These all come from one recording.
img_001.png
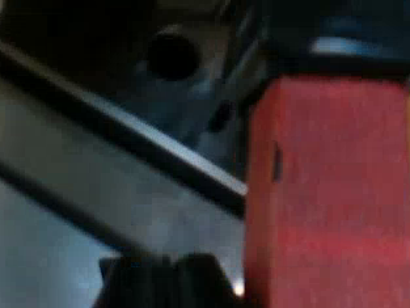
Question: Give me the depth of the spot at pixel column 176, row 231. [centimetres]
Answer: 24.4 centimetres

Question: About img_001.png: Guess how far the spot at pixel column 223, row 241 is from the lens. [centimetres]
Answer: 24.5 centimetres

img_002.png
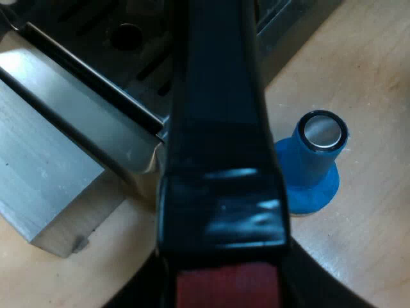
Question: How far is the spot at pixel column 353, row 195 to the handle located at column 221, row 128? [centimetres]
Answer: 18.8 centimetres

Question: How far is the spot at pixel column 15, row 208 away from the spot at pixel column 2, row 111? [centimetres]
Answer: 6.1 centimetres

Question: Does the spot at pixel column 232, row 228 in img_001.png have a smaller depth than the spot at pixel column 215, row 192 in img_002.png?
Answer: No

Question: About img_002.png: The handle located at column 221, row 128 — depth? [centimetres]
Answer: 9.0 centimetres

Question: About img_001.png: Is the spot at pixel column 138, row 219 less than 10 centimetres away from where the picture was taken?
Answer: No

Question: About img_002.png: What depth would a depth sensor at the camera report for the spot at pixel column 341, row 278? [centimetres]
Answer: 23.3 centimetres

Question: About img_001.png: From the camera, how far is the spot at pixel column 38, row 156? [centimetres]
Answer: 24.5 centimetres

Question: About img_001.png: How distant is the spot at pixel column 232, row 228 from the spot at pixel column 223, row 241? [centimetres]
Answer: 0.5 centimetres

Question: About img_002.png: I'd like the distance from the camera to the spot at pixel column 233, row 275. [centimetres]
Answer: 7.8 centimetres

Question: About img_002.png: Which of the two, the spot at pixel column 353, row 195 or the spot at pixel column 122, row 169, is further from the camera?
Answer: The spot at pixel column 353, row 195

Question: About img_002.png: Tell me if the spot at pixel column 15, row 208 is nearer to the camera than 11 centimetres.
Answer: No

